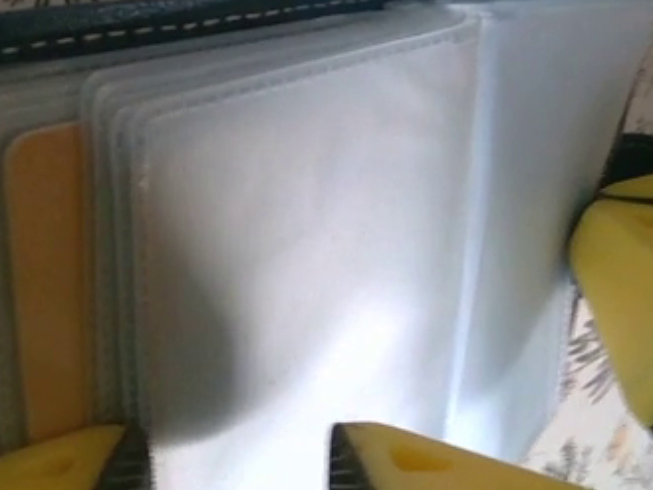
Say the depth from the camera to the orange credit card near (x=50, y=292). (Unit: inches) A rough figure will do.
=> 3
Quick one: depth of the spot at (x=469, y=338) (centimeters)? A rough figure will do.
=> 15
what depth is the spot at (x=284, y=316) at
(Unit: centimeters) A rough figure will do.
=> 10
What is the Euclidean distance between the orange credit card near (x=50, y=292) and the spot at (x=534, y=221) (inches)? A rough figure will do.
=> 4
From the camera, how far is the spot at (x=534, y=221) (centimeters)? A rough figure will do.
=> 15
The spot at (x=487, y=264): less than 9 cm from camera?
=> no
